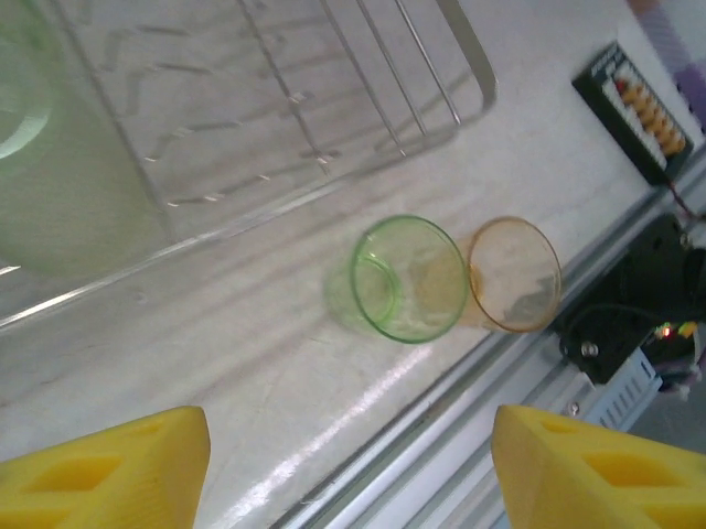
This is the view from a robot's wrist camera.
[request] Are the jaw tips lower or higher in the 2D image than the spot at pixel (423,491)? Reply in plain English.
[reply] The jaw tips are higher in the 2D image.
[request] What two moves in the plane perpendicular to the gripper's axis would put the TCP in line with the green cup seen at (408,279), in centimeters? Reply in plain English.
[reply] To center the green cup seen at (408,279) on the tool axis, the gripper moves 4.6 centimeters to the right and 8.0 centimeters down.
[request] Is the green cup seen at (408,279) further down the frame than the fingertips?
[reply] No.
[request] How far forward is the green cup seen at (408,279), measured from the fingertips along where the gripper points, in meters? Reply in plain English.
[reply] The along-axis distance from the fingertips to the green cup seen at (408,279) works out to 0.221 meters.
